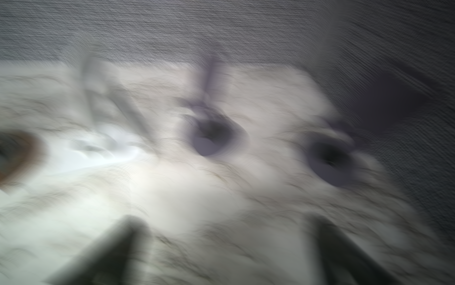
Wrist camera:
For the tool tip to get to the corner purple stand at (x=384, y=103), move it 158 mm right, 45 mm up and 85 mm forward.
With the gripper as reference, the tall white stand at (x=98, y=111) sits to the left.
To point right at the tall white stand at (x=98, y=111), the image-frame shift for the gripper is up.
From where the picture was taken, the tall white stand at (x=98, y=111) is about 163 mm away.
